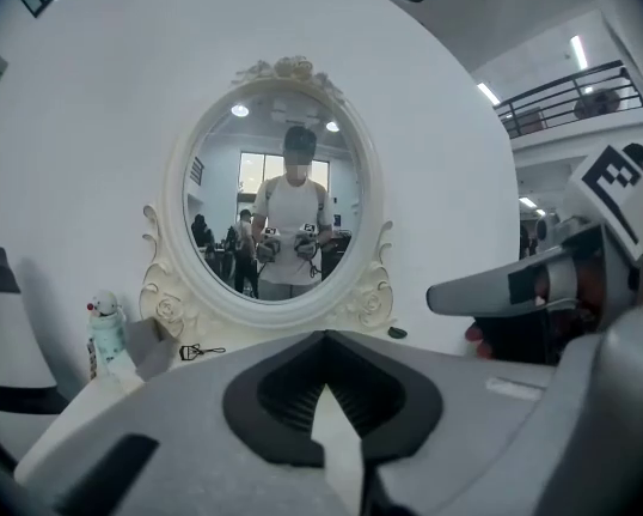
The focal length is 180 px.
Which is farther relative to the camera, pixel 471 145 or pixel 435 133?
pixel 471 145

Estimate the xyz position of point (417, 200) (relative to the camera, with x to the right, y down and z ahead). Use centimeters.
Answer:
(32.3, -18.9, 54.5)

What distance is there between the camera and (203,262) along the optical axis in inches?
14.98

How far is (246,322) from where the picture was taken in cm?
39.2

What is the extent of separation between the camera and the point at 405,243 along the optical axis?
55.5cm

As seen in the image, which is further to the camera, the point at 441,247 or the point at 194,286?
the point at 441,247

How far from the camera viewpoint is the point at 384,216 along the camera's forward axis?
47.3 cm

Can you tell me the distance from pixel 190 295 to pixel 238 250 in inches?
5.95

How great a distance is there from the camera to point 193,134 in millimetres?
306

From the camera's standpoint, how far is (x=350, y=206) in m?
0.49

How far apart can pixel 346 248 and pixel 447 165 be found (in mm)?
556

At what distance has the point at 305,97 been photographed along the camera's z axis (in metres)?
0.40

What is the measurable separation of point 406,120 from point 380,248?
46.4 cm

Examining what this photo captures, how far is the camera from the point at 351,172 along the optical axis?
18.83 inches

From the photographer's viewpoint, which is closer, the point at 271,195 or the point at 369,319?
the point at 271,195

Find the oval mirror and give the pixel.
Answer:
(277, 200)

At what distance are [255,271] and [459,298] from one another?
41.6cm

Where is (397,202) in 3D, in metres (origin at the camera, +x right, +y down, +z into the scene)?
(0.236, -0.168, 0.519)
